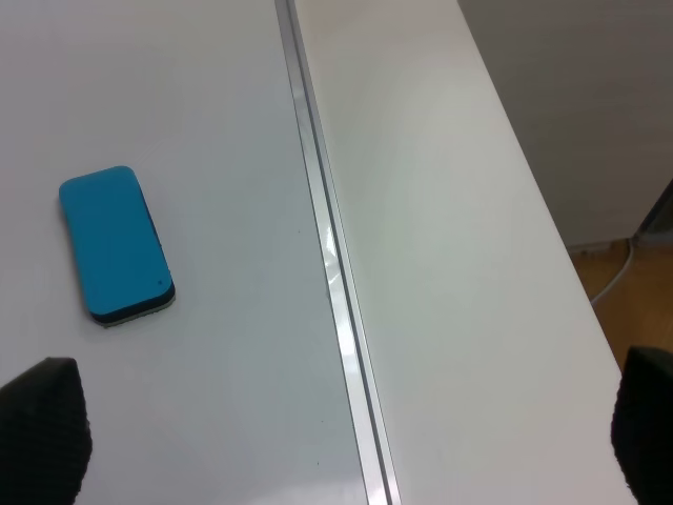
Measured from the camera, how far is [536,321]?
15.86 inches

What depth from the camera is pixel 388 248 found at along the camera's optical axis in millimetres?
432

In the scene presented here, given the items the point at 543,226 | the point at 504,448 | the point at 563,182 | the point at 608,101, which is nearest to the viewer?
the point at 504,448

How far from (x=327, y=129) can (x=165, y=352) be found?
21.7cm

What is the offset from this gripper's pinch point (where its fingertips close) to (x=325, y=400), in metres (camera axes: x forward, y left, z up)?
(0.248, 0.010, -0.055)

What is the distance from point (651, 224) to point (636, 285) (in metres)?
0.128

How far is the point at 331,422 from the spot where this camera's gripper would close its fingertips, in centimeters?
24.9

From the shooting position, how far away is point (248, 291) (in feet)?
1.348

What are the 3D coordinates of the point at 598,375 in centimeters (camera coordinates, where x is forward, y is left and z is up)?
(38.2, -15.3, -7.2)

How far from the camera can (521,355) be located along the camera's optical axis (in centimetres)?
38.8

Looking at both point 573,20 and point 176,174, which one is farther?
point 573,20

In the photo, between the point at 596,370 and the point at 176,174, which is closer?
the point at 596,370

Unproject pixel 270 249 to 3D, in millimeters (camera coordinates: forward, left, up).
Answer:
(432, 46, 2)

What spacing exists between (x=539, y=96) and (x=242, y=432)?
0.668 metres

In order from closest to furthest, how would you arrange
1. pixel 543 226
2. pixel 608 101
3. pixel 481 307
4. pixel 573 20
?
pixel 481 307
pixel 543 226
pixel 573 20
pixel 608 101

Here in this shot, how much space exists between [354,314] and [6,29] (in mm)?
412

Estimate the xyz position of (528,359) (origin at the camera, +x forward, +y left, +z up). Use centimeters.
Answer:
(38.6, -11.4, -6.4)

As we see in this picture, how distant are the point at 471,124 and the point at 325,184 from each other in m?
0.134

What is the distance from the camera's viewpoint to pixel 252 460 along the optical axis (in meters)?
0.345

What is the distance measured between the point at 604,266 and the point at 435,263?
0.964 metres

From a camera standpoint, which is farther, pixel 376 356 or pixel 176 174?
pixel 176 174

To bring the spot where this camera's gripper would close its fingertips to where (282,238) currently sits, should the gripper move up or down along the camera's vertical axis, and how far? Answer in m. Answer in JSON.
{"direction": "up", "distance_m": 0.040}

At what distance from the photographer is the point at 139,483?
33.6 cm

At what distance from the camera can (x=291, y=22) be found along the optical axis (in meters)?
0.585

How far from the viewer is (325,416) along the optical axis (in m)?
0.362

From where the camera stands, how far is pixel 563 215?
1128 millimetres

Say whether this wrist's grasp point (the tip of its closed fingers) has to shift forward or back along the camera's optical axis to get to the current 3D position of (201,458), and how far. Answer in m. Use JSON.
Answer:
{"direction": "forward", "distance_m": 0.225}
